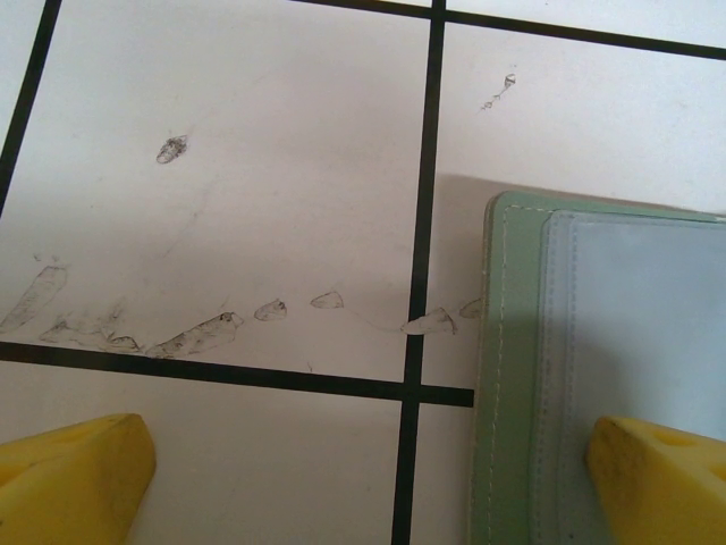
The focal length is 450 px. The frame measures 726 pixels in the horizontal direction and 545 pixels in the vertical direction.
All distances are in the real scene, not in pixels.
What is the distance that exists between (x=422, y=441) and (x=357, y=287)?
0.121ft

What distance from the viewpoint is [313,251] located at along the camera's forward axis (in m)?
0.105

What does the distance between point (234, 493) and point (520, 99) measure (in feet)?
0.385

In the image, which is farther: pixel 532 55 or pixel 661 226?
pixel 532 55

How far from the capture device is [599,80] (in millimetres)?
121

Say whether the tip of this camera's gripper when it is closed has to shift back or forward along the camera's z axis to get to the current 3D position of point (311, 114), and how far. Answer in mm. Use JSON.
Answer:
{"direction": "forward", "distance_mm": 19}

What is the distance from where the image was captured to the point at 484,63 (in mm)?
119

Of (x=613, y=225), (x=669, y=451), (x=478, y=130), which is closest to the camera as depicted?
(x=669, y=451)

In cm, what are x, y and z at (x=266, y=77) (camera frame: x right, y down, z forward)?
(-2.4, -5.0, 11.4)

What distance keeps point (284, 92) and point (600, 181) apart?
84 mm

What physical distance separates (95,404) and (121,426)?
0.56 inches

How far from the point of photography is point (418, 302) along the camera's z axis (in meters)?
0.105

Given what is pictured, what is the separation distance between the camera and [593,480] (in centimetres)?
9.4

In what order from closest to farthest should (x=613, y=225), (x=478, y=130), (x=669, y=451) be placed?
(x=669, y=451) < (x=613, y=225) < (x=478, y=130)

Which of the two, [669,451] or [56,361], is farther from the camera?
[56,361]

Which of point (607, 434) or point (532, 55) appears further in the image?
point (532, 55)

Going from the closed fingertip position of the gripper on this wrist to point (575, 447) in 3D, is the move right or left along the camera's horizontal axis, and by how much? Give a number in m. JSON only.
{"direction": "right", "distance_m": 0.043}

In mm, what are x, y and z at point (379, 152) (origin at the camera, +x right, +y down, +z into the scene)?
(5, -30, 112)

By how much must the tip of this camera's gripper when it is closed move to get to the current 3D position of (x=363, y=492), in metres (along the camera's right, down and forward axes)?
(-0.001, 0.012, 0.002)

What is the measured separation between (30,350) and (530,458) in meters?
0.109

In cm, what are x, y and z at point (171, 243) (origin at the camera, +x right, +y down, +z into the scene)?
(-4.4, -0.7, 10.4)

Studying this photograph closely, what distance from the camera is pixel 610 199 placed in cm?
11.3

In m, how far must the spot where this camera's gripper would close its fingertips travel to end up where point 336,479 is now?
0.012

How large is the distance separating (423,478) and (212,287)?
0.063 meters

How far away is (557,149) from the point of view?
11.5cm

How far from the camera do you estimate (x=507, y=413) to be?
9.3cm

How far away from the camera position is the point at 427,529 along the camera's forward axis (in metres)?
0.095
